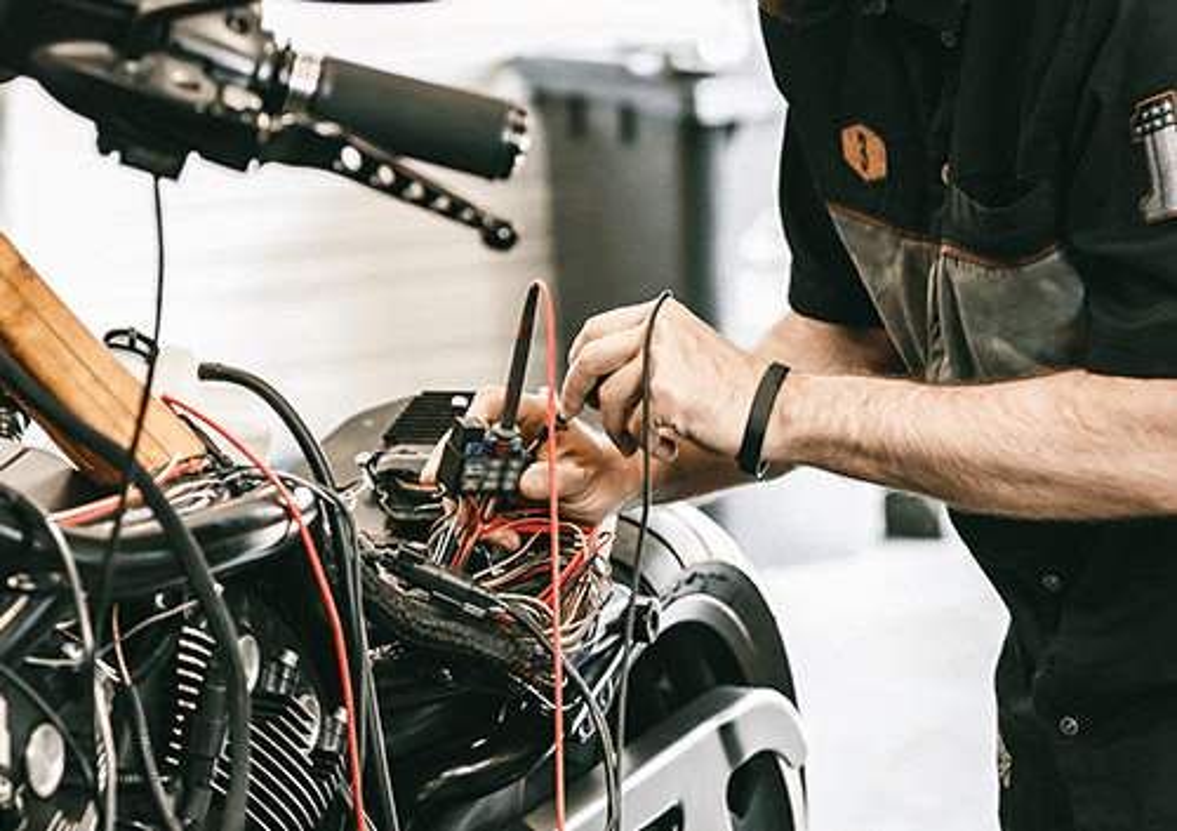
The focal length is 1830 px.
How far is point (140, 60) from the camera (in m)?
0.958
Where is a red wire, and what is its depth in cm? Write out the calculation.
Location: (323, 592)
Edges: (173, 399), (361, 827)
Span in pixels = √((361 − 173)² + (827 − 399)²) = 467 px
Real span ≈ 30.6 cm
Depth = focal length × real span ÷ span in pixels = 1830 × 30.6 ÷ 467 = 119.9 cm
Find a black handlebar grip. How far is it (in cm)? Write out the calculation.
Location: (422, 118)
Edges: (318, 88), (523, 149)
Span in pixels = √((523 − 318)² + (149 − 88)²) = 214 px
Real span ≈ 11.4 cm
Depth = focal length × real span ÷ span in pixels = 1830 × 11.4 ÷ 214 = 97.5 cm
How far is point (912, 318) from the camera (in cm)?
171.8
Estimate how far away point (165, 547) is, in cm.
106.9
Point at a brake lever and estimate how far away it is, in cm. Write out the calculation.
Location: (375, 173)
Edges: (271, 128), (516, 234)
Span in pixels = √((516 − 271)² + (234 − 128)²) = 267 px
Real span ≈ 14.3 cm
Depth = focal length × real span ÷ span in pixels = 1830 × 14.3 ÷ 267 = 98.0 cm
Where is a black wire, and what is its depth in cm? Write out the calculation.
Location: (137, 422)
Edges: (100, 634), (156, 177)
Span in pixels = √((156 − 100)² + (634 − 177)²) = 460 px
Real span ≈ 25.9 cm
Depth = focal length × real span ÷ span in pixels = 1830 × 25.9 ÷ 460 = 103.0 cm
